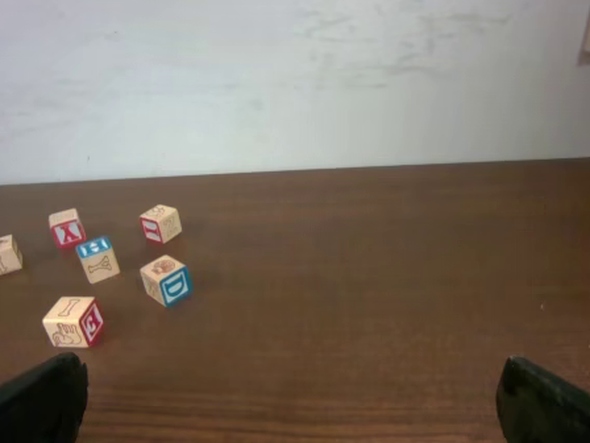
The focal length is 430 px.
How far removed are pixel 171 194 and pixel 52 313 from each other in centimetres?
27.9

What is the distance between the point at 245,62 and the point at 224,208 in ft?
0.651

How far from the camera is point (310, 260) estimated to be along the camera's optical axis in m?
0.435

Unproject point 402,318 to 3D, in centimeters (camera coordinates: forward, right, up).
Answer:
(35.5, 8.9, -8.0)

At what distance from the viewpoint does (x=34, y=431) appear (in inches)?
3.04

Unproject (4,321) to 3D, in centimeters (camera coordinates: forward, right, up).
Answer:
(38.2, -26.4, -9.0)

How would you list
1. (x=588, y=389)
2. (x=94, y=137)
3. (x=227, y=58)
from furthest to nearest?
(x=94, y=137) > (x=227, y=58) > (x=588, y=389)

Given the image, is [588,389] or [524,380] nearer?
[524,380]

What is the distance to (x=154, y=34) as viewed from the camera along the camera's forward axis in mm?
554

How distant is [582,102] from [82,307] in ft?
2.144

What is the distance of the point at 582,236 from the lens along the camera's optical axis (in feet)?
1.454

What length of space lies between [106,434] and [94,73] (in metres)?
0.484

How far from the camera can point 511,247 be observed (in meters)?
0.435

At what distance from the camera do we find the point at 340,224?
19.41 inches

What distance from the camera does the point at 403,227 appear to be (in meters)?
0.481

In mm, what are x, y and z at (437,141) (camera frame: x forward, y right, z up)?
(614, 205, 114)

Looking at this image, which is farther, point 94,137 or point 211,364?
point 94,137

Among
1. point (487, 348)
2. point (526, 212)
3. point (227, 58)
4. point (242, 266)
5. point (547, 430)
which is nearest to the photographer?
point (547, 430)

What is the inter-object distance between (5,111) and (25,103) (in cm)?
3.5

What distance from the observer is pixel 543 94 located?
1.889 ft

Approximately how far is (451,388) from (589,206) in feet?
1.109

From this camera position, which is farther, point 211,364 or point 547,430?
point 211,364

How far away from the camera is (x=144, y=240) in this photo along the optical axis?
0.490m
